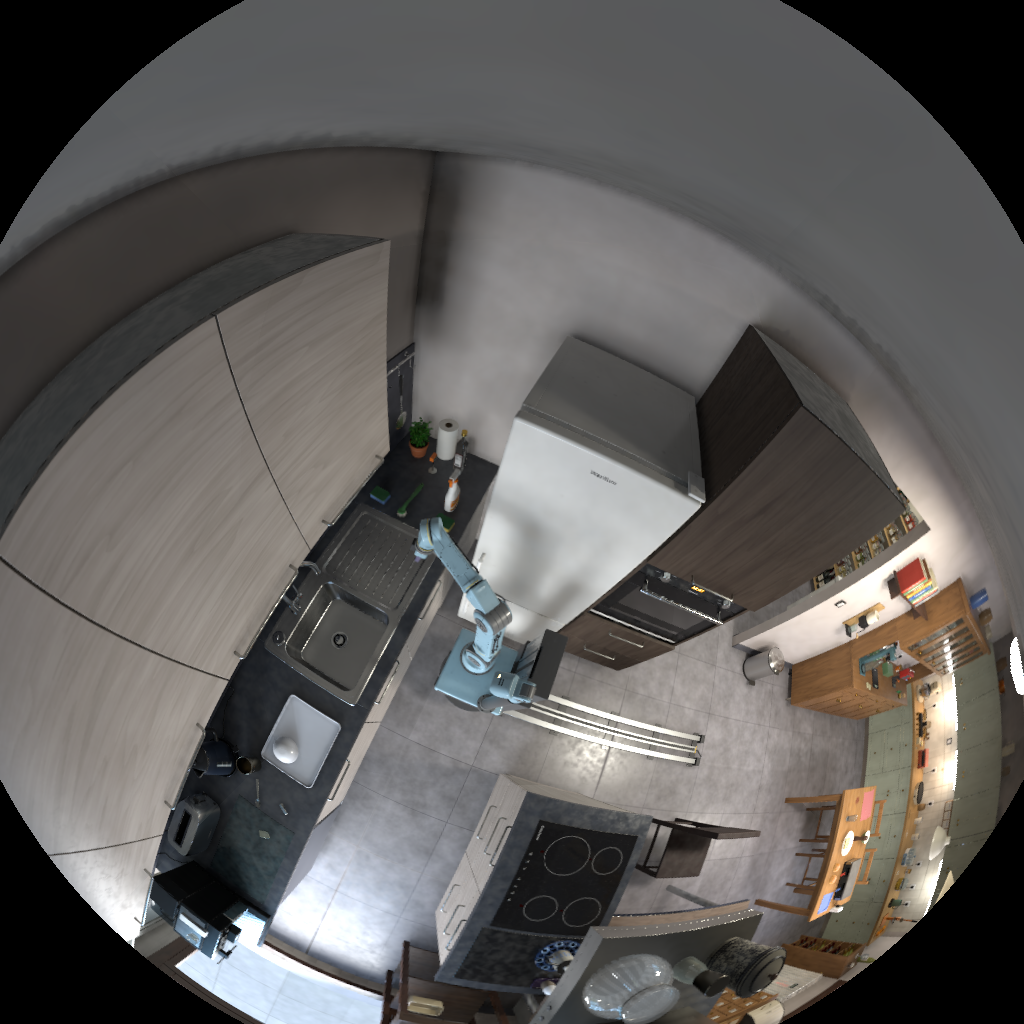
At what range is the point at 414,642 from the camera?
183.0cm

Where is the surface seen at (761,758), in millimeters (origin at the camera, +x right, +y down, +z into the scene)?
(2347, 2319, 2084)

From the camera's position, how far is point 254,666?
1.133 meters

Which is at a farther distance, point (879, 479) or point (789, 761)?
point (789, 761)

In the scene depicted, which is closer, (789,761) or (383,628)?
(383,628)

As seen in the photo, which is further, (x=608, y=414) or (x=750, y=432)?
(x=608, y=414)

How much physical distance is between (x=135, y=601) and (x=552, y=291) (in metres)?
1.566

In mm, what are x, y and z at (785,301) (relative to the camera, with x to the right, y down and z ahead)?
(1008, -776, 833)

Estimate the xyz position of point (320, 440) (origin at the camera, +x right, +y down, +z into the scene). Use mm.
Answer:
(-465, -174, 747)

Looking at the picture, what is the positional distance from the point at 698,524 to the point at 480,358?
1212 millimetres

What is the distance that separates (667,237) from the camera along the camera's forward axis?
869 mm

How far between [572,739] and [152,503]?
100.61 inches

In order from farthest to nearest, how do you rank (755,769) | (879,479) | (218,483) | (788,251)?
(755,769)
(879,479)
(218,483)
(788,251)

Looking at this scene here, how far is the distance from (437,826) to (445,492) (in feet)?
7.011

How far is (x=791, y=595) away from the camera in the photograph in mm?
3268

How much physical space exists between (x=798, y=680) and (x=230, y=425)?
4397 mm

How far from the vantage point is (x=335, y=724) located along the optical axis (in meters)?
1.111

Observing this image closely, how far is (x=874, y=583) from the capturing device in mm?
1484

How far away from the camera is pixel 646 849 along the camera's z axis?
5.187ft

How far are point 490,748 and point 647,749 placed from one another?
1207mm

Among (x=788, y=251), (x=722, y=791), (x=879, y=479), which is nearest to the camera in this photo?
(x=788, y=251)

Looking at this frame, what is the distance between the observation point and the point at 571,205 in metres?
0.896

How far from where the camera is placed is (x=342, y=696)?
118.7cm
